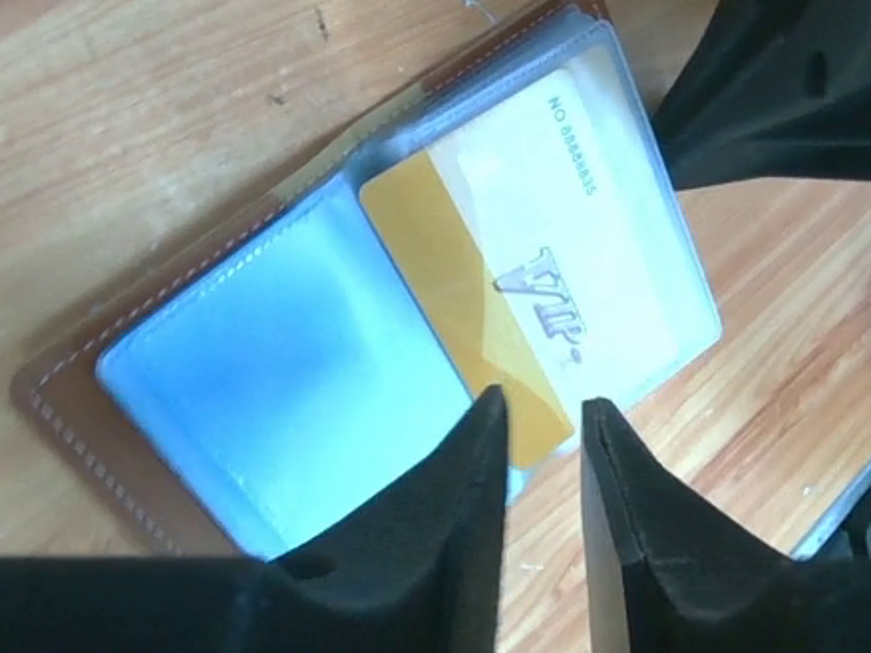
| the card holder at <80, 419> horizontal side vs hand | Left. |
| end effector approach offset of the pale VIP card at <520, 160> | 66 mm. |
